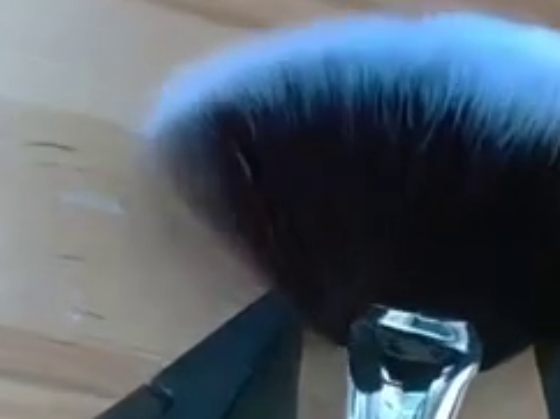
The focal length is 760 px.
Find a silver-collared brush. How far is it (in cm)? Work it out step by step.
Location: (426, 160)
Endpoints: (163, 93), (510, 355)
Apparent size = √((510 - 163)² + (355 - 93)²) = 435 px
True size ≈ 5.4 cm
Distance = focal length · true size / apparent size = 760 · 5.4 / 435 = 9.4 cm
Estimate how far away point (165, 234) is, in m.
0.098
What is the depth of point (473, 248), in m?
0.089
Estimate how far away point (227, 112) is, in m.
0.089
